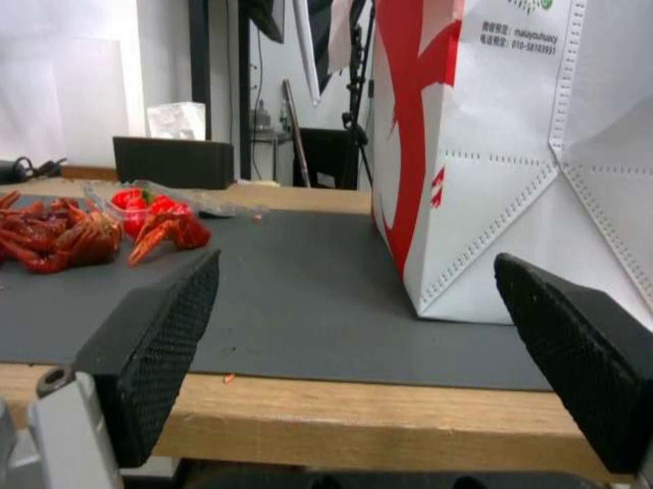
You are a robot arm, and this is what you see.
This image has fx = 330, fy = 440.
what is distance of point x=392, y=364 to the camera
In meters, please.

0.210 meters

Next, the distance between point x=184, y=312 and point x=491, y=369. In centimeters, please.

19.0 centimeters

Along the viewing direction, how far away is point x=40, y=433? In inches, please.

2.4 inches

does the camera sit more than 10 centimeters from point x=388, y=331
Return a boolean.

true

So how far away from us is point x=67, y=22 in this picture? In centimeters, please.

76.6 centimeters

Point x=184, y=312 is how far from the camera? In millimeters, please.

97 millimeters

